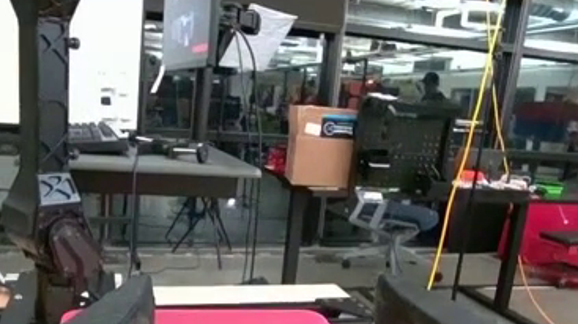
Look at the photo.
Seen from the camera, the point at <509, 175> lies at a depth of 2974 mm.
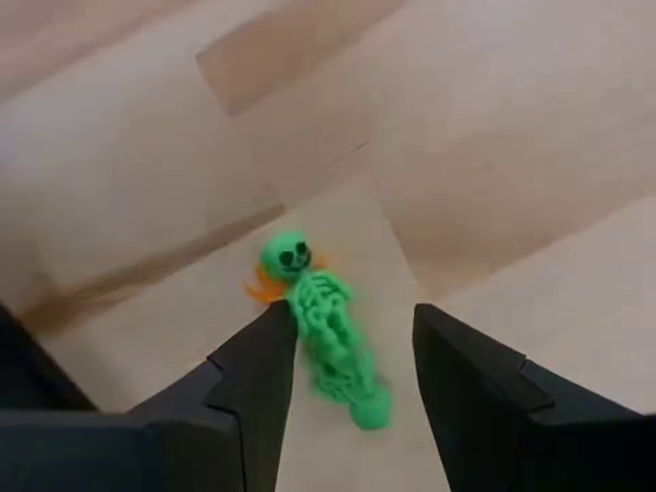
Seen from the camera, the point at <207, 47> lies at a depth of 101 mm.
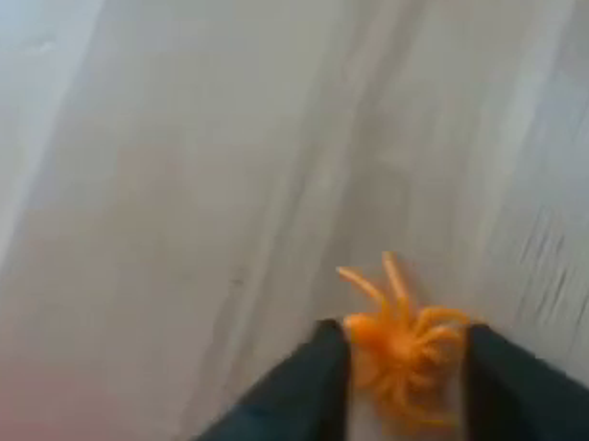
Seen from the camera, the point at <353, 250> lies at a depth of 116 mm.
